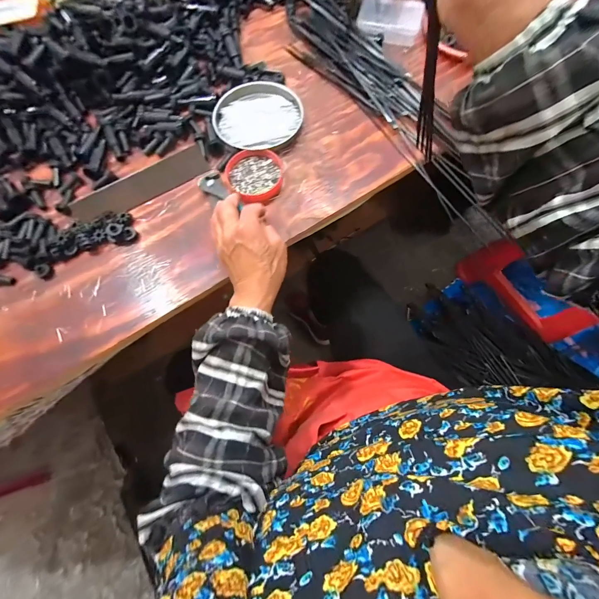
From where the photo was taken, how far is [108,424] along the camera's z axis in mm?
1111

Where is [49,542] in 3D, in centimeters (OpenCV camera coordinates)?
(-58.0, 56.5, 68.8)

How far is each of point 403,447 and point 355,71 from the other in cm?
53.9

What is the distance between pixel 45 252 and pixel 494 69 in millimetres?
525

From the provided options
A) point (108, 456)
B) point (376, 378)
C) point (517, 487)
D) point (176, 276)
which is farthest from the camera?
point (108, 456)

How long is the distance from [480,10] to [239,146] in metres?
0.316

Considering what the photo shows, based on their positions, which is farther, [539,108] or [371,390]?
[371,390]

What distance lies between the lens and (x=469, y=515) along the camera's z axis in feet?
0.550

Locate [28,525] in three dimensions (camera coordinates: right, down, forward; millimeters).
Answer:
(-612, 510, 669)

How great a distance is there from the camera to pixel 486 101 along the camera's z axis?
0.709 feet

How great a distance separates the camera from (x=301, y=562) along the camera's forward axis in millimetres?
178

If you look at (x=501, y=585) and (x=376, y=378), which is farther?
(x=376, y=378)

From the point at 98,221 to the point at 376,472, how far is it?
45.2 centimetres

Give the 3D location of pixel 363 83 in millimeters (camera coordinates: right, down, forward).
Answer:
(102, -345, 472)

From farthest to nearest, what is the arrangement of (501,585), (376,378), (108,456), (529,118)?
1. (108,456)
2. (376,378)
3. (529,118)
4. (501,585)

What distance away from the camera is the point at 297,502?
0.223 metres

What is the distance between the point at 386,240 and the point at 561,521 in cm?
115.9

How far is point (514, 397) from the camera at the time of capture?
24.3 cm

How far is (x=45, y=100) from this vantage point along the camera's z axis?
0.478 metres

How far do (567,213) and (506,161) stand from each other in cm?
6.0

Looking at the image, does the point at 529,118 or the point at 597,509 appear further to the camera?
the point at 529,118

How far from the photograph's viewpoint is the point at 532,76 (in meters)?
0.192

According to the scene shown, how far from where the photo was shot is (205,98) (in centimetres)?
46.3
